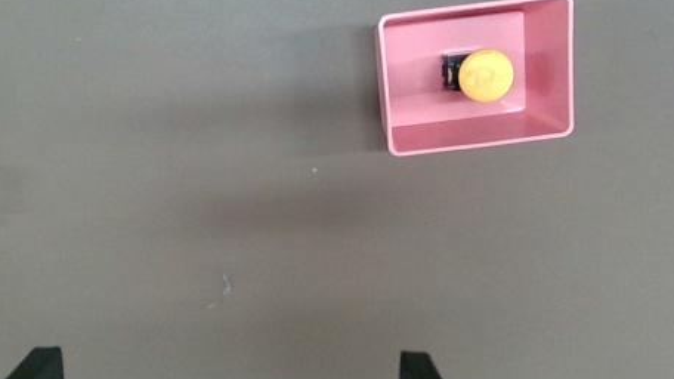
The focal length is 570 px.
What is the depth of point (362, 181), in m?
0.523
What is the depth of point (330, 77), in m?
0.502
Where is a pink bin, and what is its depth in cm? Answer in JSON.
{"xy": [426, 117], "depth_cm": 50.9}
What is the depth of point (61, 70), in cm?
50.2
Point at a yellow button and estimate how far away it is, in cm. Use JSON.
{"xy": [485, 77], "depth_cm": 42.0}
